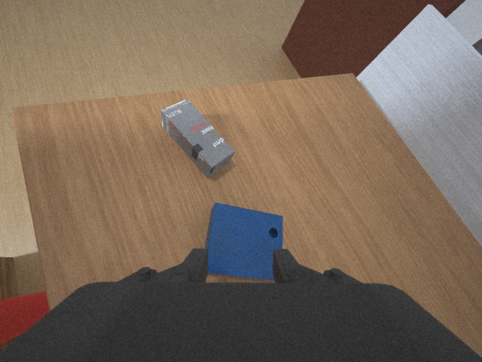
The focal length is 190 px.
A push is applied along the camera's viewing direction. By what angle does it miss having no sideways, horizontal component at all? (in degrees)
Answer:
29
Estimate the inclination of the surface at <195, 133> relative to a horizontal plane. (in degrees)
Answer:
0
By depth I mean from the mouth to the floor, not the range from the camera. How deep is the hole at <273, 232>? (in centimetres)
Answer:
1.6
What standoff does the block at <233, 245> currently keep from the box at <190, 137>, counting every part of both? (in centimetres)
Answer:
3.9
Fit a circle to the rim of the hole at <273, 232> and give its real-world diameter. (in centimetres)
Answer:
1.1
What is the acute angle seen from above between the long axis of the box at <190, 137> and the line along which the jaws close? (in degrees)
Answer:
46
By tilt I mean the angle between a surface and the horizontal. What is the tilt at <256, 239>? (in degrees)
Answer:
0
